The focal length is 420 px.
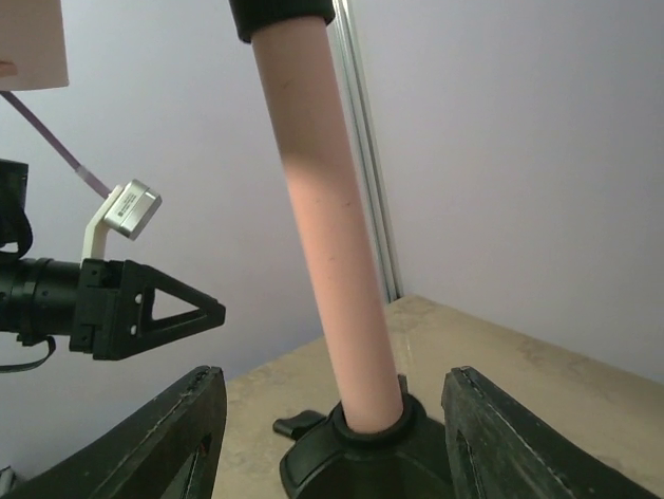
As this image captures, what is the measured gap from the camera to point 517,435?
0.202 ft

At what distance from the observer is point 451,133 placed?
2.115 ft

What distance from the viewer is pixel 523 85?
1.701 ft

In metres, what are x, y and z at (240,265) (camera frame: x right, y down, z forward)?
(-0.164, 0.029, 0.741)

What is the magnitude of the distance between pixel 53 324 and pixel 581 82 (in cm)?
56.5

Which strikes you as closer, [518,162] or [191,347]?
[518,162]

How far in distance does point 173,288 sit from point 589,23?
1.614 ft

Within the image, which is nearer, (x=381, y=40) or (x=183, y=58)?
(x=183, y=58)

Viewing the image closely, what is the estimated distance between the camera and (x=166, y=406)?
7.1 cm

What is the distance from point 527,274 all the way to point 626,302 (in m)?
0.135

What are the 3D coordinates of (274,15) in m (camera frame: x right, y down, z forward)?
(-0.013, -0.053, 0.092)

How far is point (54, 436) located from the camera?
0.635 m

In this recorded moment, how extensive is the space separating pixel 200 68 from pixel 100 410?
57.3 centimetres

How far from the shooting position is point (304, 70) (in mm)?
95

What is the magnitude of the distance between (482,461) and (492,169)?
58.9 centimetres

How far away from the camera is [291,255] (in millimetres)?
788

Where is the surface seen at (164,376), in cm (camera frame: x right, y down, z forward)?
(-28.5, 21.6, 70.1)

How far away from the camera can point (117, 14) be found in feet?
1.932

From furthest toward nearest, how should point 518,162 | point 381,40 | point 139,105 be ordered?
1. point 381,40
2. point 139,105
3. point 518,162

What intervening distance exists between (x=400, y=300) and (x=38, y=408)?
2.130ft

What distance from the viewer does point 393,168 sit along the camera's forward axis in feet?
2.612

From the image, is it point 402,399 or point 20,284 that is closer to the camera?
point 402,399

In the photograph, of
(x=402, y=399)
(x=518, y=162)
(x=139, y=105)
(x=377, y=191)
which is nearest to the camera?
(x=402, y=399)
